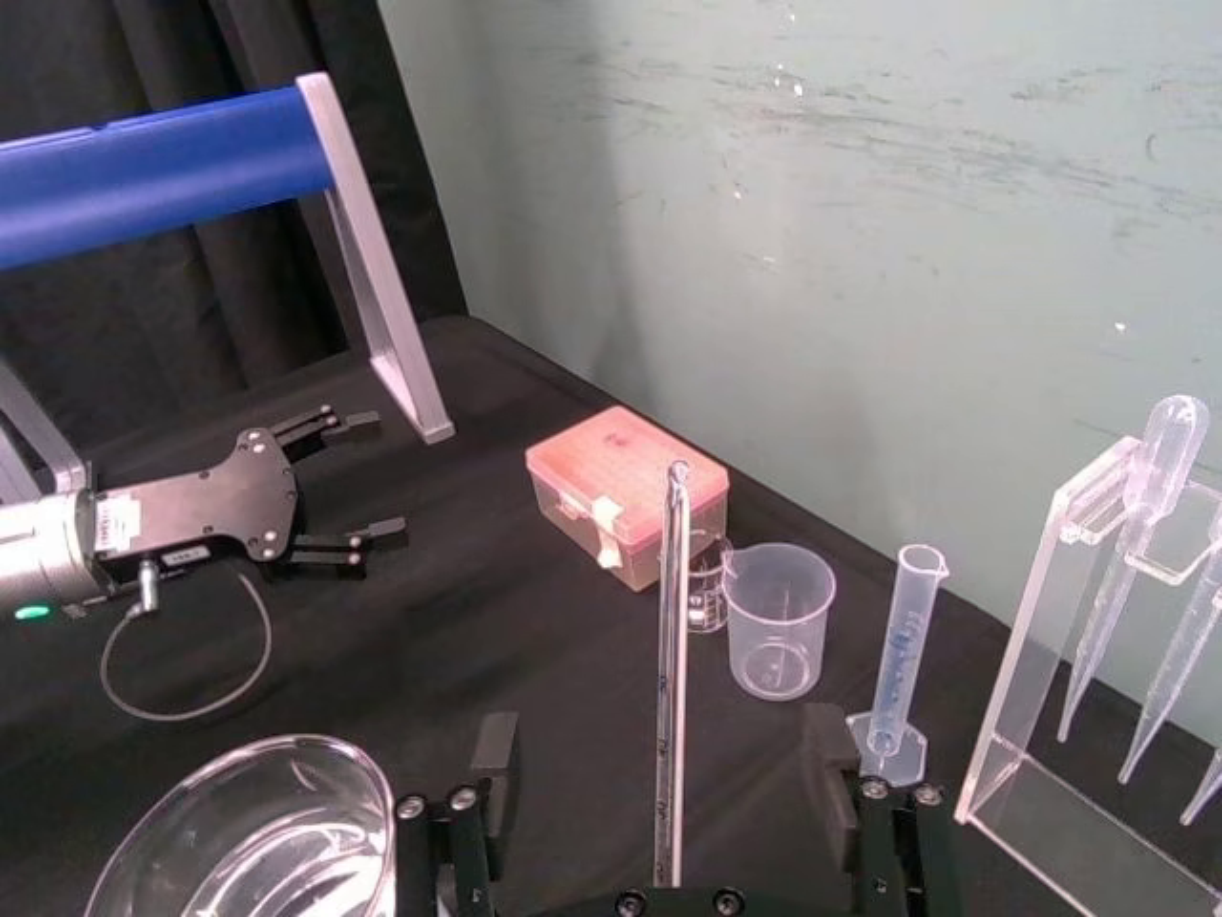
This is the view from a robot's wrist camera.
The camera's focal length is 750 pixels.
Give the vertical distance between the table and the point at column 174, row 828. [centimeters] ~11.3 cm
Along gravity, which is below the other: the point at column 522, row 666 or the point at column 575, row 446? The point at column 522, row 666
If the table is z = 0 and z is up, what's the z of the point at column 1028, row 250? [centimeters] ~9.9 cm
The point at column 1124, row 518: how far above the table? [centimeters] ~18.0 cm
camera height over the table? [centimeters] ~34.6 cm
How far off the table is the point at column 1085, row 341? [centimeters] ~4.0 cm
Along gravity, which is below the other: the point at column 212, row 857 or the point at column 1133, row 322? The point at column 1133, row 322
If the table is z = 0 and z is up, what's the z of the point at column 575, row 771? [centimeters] ~0.0 cm
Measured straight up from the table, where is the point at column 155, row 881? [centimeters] ~10.5 cm
